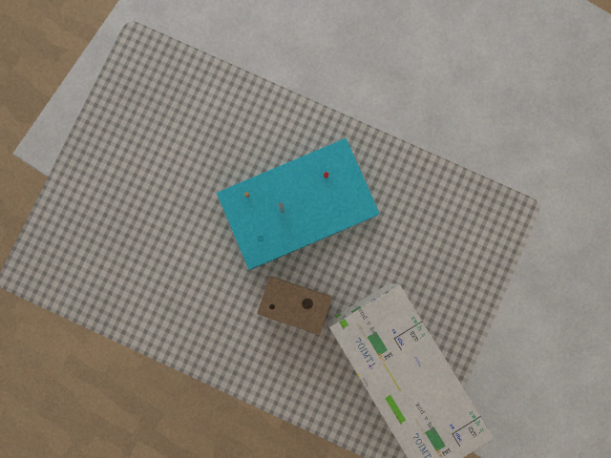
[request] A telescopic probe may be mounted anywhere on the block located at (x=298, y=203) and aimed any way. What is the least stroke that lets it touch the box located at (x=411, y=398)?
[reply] approx. 4 inches
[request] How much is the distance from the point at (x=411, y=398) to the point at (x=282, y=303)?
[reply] approx. 8 inches
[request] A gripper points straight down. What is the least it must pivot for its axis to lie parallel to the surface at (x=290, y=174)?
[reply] approx. 90°
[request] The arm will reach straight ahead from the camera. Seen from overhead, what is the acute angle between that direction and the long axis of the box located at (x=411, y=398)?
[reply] approx. 32°
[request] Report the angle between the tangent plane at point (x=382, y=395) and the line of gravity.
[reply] approx. 90°
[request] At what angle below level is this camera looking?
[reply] approx. 85°
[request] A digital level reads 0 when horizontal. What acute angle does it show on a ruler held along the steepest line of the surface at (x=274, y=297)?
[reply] approx. 0°
